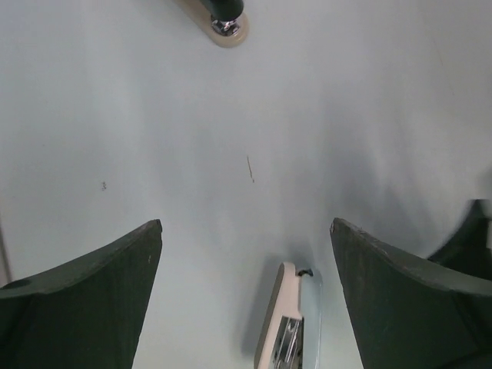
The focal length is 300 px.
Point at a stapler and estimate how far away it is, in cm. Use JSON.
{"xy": [289, 341], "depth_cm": 26.8}
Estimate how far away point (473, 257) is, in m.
0.219
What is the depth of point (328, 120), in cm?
28.5
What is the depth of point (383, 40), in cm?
28.2
